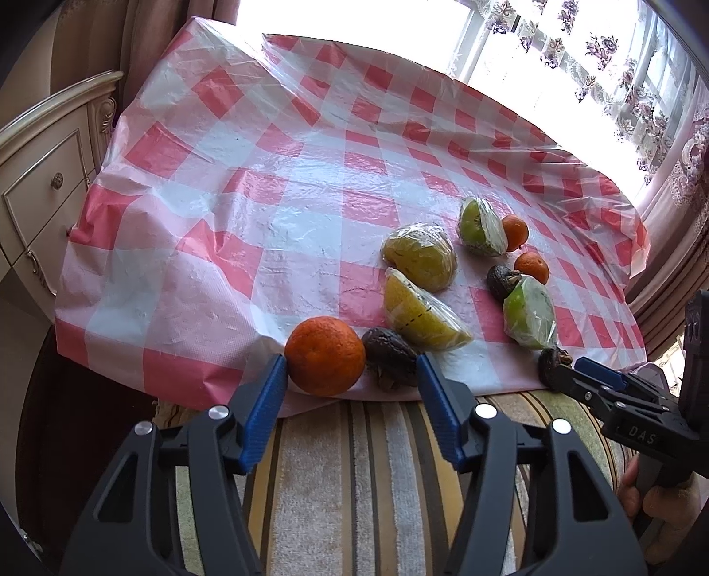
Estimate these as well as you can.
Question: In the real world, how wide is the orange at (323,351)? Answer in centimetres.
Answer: ~3.7 centimetres

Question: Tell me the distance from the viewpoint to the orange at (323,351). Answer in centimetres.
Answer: ~11.6 centimetres

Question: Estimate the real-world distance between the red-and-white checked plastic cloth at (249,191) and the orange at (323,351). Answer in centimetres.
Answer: ~18.2 centimetres

